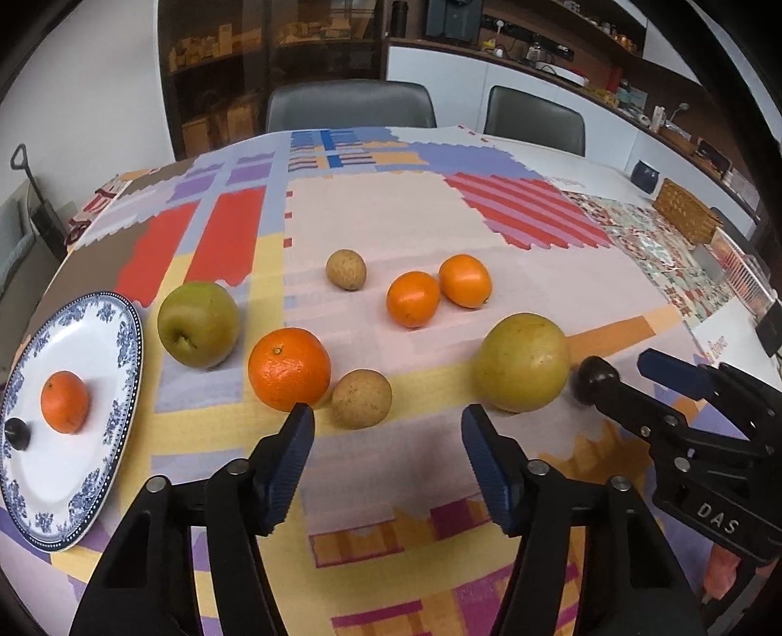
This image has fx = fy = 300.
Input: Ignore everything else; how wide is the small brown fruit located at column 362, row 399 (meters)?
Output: approx. 0.028 m
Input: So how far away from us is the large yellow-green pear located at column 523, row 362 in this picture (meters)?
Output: approx. 0.123 m
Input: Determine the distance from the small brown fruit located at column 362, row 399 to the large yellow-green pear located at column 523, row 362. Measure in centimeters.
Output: approx. 7.3 cm
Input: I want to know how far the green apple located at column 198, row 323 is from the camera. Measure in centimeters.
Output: approx. 12.7 cm
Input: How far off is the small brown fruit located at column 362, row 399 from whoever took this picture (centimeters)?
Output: approx. 12.8 cm
